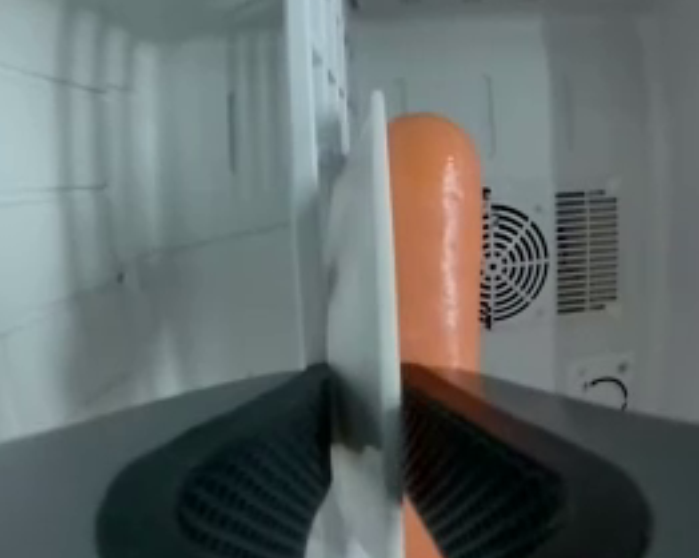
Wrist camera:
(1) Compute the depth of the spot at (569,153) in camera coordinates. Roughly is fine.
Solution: Approximately 24 cm.
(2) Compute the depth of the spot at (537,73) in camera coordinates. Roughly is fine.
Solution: Approximately 23 cm.
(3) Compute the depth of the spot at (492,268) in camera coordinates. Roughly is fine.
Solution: Approximately 26 cm.
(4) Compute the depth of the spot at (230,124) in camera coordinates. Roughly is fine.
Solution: Approximately 26 cm.
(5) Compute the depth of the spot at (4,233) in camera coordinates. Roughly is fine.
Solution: Approximately 16 cm.
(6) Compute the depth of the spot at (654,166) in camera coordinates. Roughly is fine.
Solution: Approximately 23 cm.
